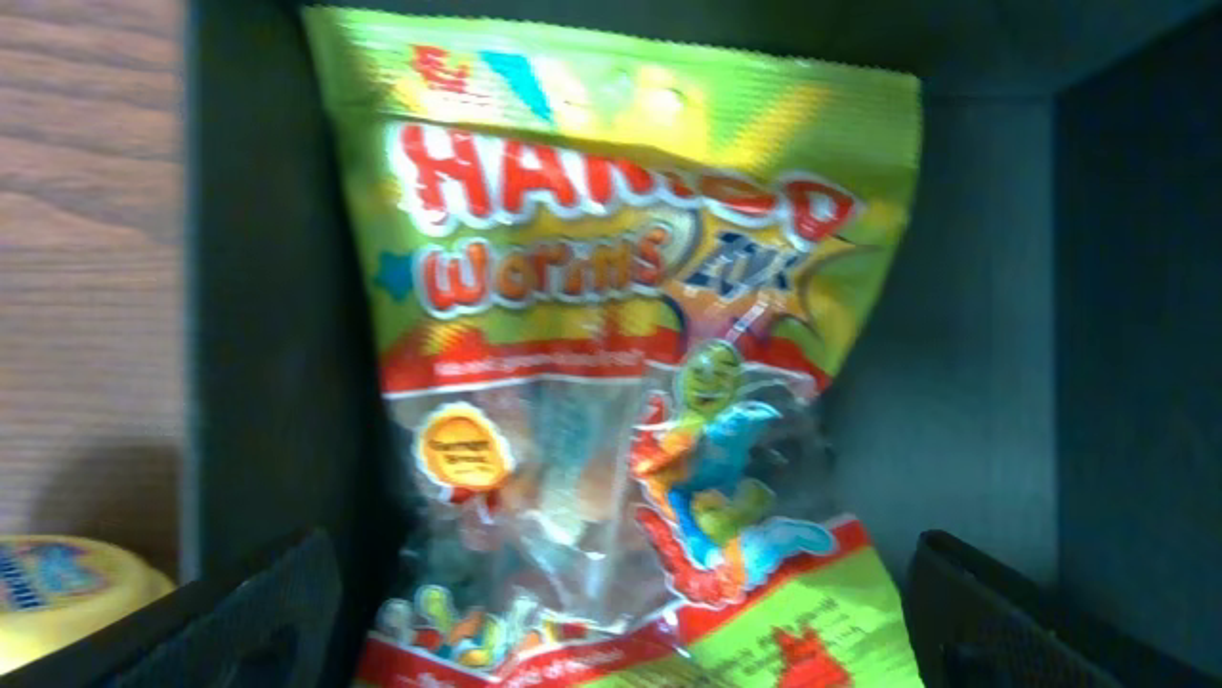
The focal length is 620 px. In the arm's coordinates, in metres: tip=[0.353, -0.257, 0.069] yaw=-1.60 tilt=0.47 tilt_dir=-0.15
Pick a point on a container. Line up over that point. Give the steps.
Container: pixel (1024, 402)
Where the gripper would land: (599, 491)
Error right in the picture ≈ 0.120 m
Error up in the picture ≈ 0.020 m
Picture right, in the arm's axes = (cos(yaw), sin(yaw)) = (cos(-1.60), sin(-1.60)) = (-0.029, -1.000)
Picture up, in the arm's axes = (-sin(yaw), cos(yaw)) = (1.000, -0.029)
Move = error right × picture right + error up × picture up = 0.120 × (-0.029, -1.000) + 0.020 × (1.000, -0.029) = (0.017, -0.121) m
Target = tip + move = (0.353, -0.257) + (0.017, -0.121) = (0.370, -0.378) m
Distance to move = √(0.017² + (-0.121)²) = 0.122 m
Lined up to begin with (within 0.02 m)? 0.122 ≥ 0.02, so no
